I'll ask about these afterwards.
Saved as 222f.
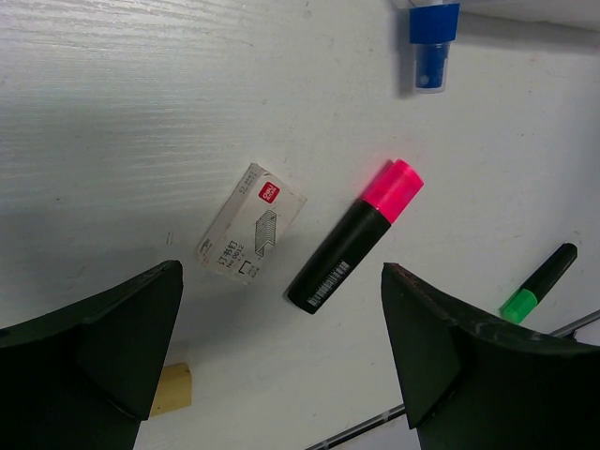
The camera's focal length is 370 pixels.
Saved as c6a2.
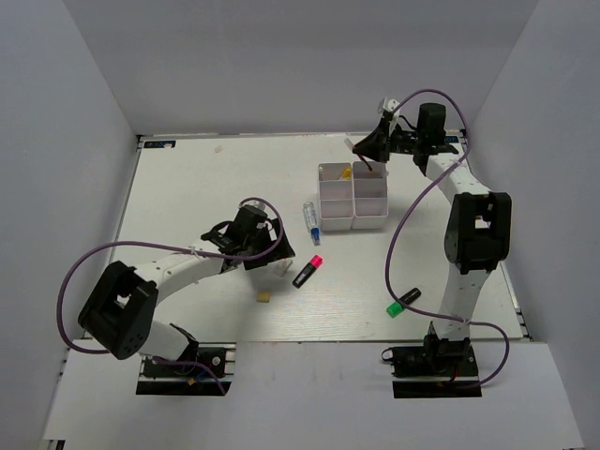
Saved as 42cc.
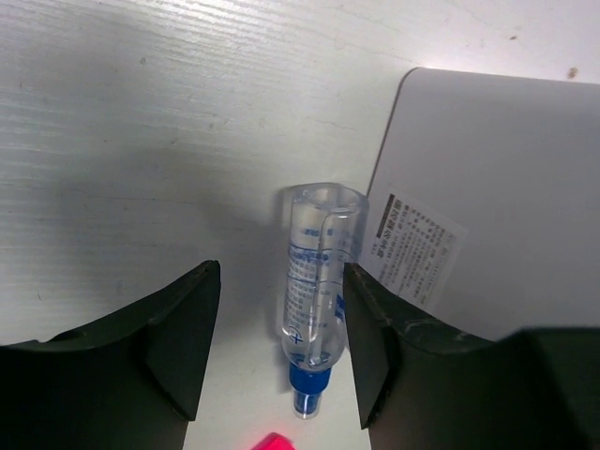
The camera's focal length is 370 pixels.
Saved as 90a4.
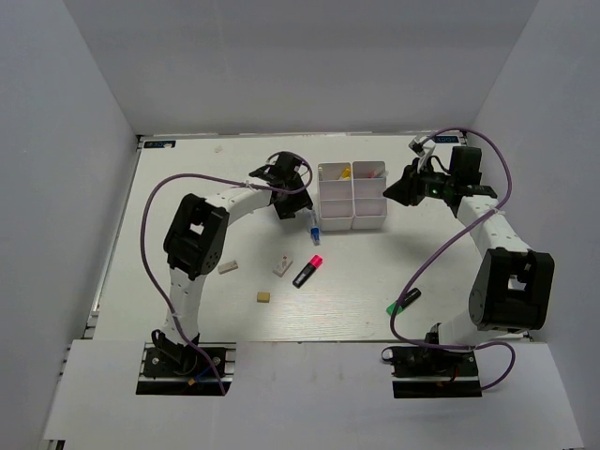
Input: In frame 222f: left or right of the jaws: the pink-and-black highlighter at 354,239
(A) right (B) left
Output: A
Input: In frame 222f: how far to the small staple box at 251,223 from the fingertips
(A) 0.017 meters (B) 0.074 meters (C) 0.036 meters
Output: C
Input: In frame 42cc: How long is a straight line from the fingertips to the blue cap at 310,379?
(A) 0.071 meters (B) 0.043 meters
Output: A
